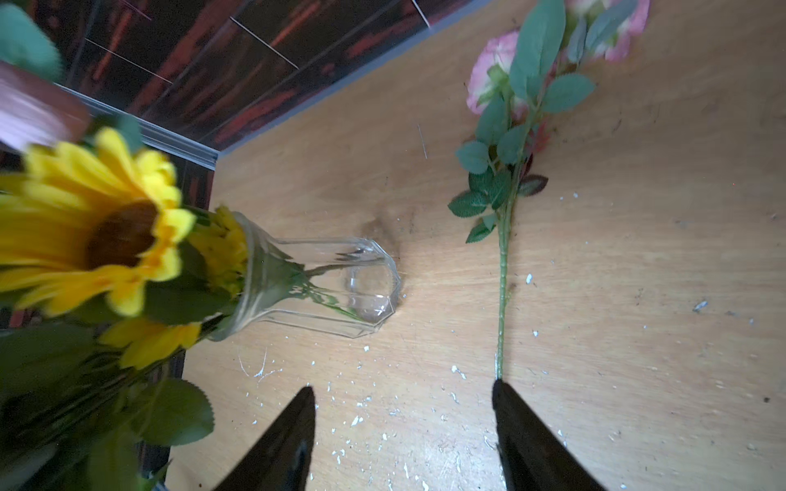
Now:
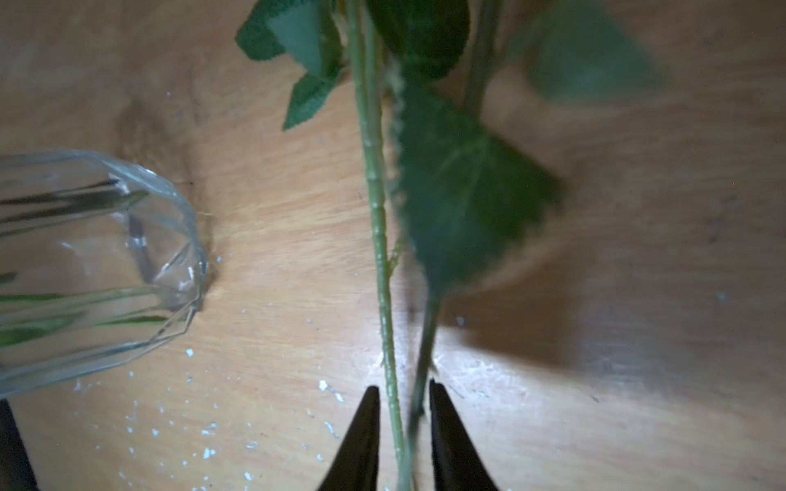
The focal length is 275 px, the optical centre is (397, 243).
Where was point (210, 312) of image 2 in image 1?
[389, 324]
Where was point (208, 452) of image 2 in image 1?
[356, 420]
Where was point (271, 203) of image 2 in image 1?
[442, 272]
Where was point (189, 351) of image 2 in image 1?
[366, 347]
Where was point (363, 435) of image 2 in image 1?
on the gripper
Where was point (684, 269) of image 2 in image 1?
[629, 314]
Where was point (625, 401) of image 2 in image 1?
[613, 374]
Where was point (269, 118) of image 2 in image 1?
[450, 236]
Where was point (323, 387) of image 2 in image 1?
[454, 369]
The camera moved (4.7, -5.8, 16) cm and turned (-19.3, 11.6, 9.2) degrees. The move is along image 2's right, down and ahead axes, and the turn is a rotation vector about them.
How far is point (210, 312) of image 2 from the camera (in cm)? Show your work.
Same point in image 1: (389, 324)
Lens distortion: small
With the camera's turn undone = (389, 324) rotated by (19.3, -11.6, -9.2) degrees = (339, 235)
Shift in x = 339 - 210 = 129 px
Pixels from centre = 339 - 397 = -58 px
Depth = (focal length · move right - pixels from centre · move ahead) / shift = (275 · 4.7 - (-58) · 16) / 129 = (1292.5 - (-928)) / 129 = 2220.5 / 129 = 17.2 cm
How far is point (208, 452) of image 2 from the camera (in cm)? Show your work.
Same point in image 1: (356, 420)
Lens distortion: small, but non-square pixels can throw off triangulation
Depth ≈ 21.1 cm
